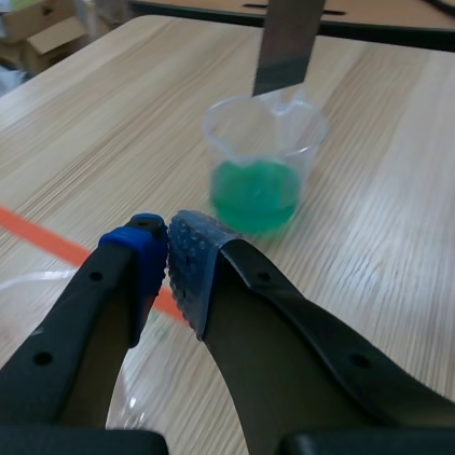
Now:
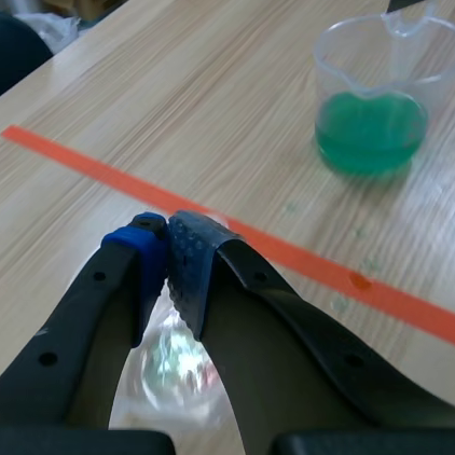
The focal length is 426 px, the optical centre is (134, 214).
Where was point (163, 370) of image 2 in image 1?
hidden
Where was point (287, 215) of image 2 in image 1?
hidden
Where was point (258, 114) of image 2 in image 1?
[164, 175]
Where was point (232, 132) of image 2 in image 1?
[139, 189]
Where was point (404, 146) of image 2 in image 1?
[281, 209]
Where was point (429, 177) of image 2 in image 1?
[304, 237]
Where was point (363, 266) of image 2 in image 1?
hidden
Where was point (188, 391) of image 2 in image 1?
hidden
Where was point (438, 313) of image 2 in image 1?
hidden
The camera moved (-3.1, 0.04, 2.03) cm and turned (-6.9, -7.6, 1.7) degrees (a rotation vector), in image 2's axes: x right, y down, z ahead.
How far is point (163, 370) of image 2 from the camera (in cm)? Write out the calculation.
Same point in image 1: hidden, so can't triangulate
Depth by eye ~ 25.6 cm
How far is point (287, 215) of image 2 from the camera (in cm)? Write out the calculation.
Same point in image 1: hidden, so can't triangulate
Depth by eye ~ 31.4 cm
